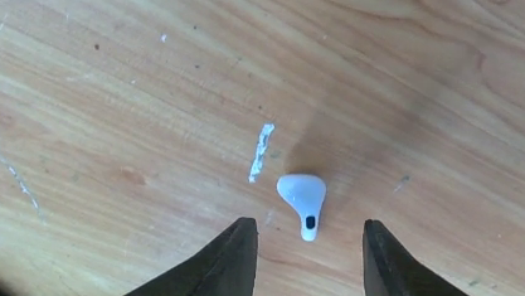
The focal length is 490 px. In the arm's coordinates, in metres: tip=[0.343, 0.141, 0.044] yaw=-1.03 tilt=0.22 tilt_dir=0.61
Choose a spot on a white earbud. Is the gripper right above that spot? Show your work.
White earbud: pixel (301, 190)
Going straight down, the gripper lands at: (312, 183)
Error right in the picture ≈ -0.004 m
Error up in the picture ≈ -0.001 m
Picture right, in the arm's axes = (cos(yaw), sin(yaw)) = (cos(-1.03), sin(-1.03)) = (0.515, -0.857)
Picture up, in the arm's axes = (-sin(yaw), cos(yaw)) = (0.857, 0.515)
Move = error right × picture right + error up × picture up = -0.004 × (0.515, -0.857) + (-0.001) × (0.857, 0.515) = (-0.003, 0.003) m
Target = tip + move = (0.343, 0.141) + (-0.003, 0.003) = (0.340, 0.144) m
Distance to move = √((-0.003)² + 0.003²) = 0.004 m
Lined up (within 0.02 m)? 0.004 < 0.02, so yes
